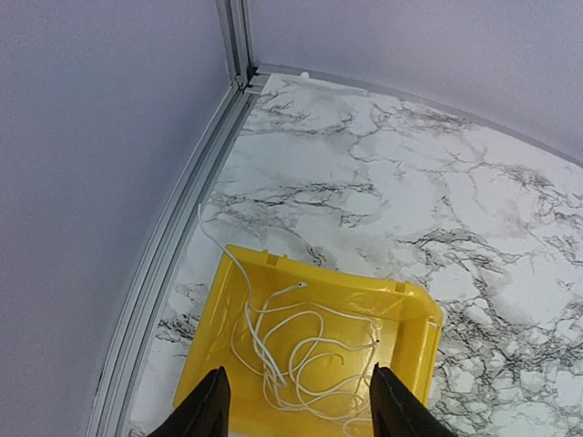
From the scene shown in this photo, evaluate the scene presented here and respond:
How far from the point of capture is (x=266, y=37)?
0.384 meters

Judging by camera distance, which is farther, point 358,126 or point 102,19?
point 358,126

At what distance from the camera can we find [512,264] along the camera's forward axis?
0.283 metres

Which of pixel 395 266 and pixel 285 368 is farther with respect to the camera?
pixel 395 266

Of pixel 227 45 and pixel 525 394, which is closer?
pixel 525 394

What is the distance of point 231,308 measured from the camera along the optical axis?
0.219 meters

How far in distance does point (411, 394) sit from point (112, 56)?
0.294m

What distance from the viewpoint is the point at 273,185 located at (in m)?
0.322

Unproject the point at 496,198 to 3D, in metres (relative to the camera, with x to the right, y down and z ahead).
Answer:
(0.241, -0.032, 0.319)

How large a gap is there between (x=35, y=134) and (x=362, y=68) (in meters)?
0.396

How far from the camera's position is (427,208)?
0.311 m

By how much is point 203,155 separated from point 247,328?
0.743 feet

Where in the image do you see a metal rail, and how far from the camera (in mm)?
(173, 255), 311 mm

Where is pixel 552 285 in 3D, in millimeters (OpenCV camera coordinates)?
(300, 72, 271)

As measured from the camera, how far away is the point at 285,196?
0.316 meters

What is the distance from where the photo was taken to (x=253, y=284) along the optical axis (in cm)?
23.0

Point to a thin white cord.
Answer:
(310, 355)

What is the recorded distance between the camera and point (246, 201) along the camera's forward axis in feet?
1.028

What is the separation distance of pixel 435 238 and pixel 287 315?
169 mm
